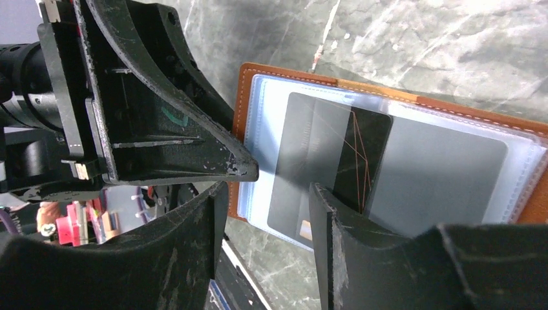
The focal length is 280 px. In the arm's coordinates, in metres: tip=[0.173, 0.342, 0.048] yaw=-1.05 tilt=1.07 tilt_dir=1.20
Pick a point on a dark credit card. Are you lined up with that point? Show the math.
Dark credit card: pixel (316, 148)
Where the gripper would land if lowered straight down: (294, 183)
Error right in the picture ≈ 0.015 m
Error up in the picture ≈ 0.020 m
Picture right, in the arm's axes = (cos(yaw), sin(yaw)) = (cos(-1.05), sin(-1.05)) = (0.498, -0.867)
Picture up, in the arm's axes = (-sin(yaw), cos(yaw)) = (0.867, 0.498)
Move = error right × picture right + error up × picture up = 0.015 × (0.498, -0.867) + 0.020 × (0.867, 0.498) = (0.025, -0.003) m
Goal = tip + move = (0.173, 0.342) + (0.025, -0.003) = (0.198, 0.339) m
Length of the move = √(0.025² + (-0.003)²) = 0.025 m
Lined up (within 0.02 m)? 0.025 ≥ 0.02, so no
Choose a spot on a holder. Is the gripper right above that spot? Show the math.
Holder: pixel (258, 77)
Where the gripper would land if lowered straight down: (294, 183)
Error right in the picture ≈ -0.016 m
Error up in the picture ≈ 0.060 m
Picture right, in the arm's axes = (cos(yaw), sin(yaw)) = (cos(-1.05), sin(-1.05)) = (0.498, -0.867)
Picture up, in the arm's axes = (-sin(yaw), cos(yaw)) = (0.867, 0.498)
Move = error right × picture right + error up × picture up = -0.016 × (0.498, -0.867) + 0.060 × (0.867, 0.498) = (0.044, 0.044) m
Goal = tip + move = (0.173, 0.342) + (0.044, 0.044) = (0.217, 0.386) m
Length of the move = √(0.044² + 0.044²) = 0.062 m
Lined up (within 0.02 m)? 0.062 ≥ 0.02, so no
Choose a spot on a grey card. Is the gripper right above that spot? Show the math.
Grey card: pixel (439, 174)
Where the gripper would land if lowered straight down: (294, 183)
Error right in the picture ≈ 0.072 m
Error up in the picture ≈ 0.014 m
Picture right, in the arm's axes = (cos(yaw), sin(yaw)) = (cos(-1.05), sin(-1.05)) = (0.498, -0.867)
Picture up, in the arm's axes = (-sin(yaw), cos(yaw)) = (0.867, 0.498)
Move = error right × picture right + error up × picture up = 0.072 × (0.498, -0.867) + 0.014 × (0.867, 0.498) = (0.048, -0.055) m
Goal = tip + move = (0.173, 0.342) + (0.048, -0.055) = (0.221, 0.287) m
Length of the move = √(0.048² + (-0.055)²) = 0.073 m
Lined up (within 0.02 m)? 0.073 ≥ 0.02, so no
